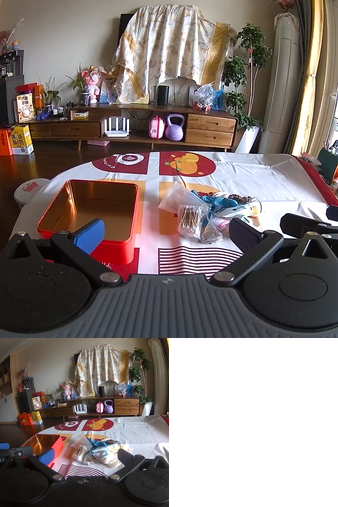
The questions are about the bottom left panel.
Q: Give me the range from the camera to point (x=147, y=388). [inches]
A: About 62.6 in
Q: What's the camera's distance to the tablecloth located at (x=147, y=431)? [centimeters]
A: About 52.0 cm
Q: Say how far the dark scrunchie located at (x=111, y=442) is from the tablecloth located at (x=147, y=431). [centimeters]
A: About 31.6 cm
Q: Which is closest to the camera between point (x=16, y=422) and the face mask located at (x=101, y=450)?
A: The face mask located at (x=101, y=450)
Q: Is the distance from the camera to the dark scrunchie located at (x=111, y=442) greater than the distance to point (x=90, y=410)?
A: No
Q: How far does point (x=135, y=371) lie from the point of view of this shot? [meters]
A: About 1.449 m
